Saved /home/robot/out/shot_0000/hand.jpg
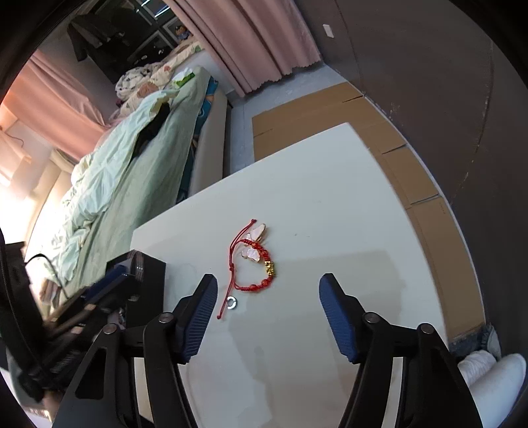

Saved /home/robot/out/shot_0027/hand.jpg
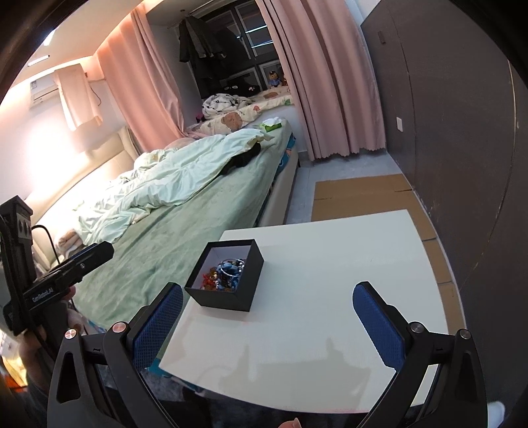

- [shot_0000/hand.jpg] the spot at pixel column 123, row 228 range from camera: 41.2 centimeters
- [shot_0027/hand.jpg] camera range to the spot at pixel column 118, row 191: 112.2 centimeters
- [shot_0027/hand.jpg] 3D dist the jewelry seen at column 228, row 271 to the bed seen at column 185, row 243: 24.5 centimeters
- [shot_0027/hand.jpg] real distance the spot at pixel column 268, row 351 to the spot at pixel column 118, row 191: 141.6 centimeters
